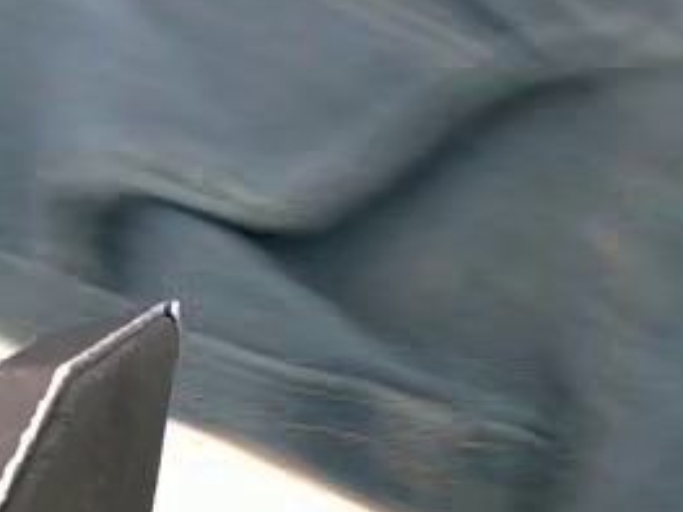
Let me know the depth of point column 328, row 227.

Approximately 20.7 centimetres

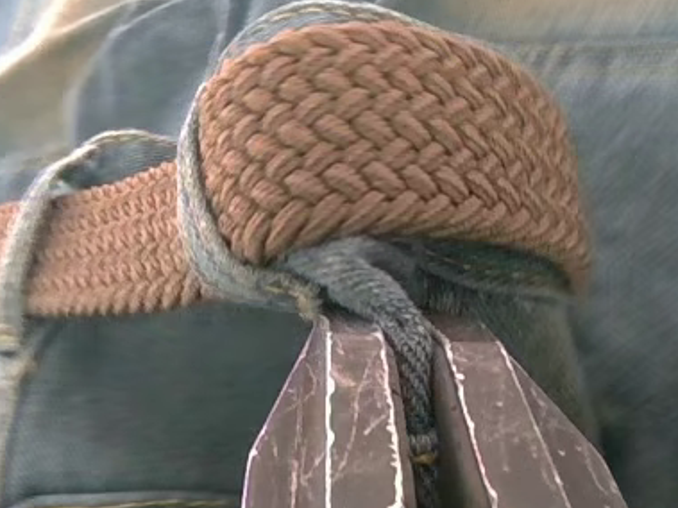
Let me know the depth of the folded belt seen at column 385, row 143.

Approximately 9.0 centimetres

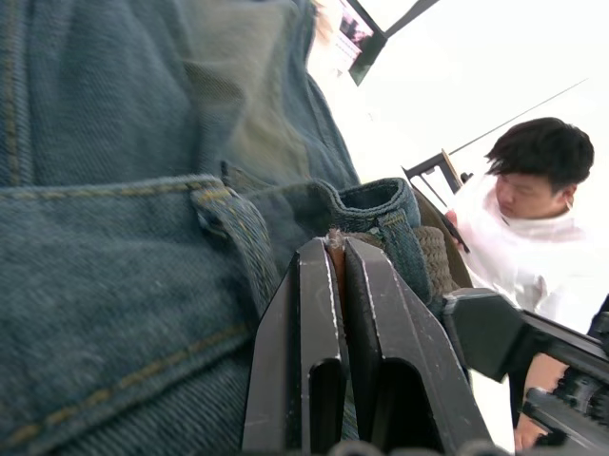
Let me know the depth of point column 582, row 218.

Approximately 91.0 centimetres

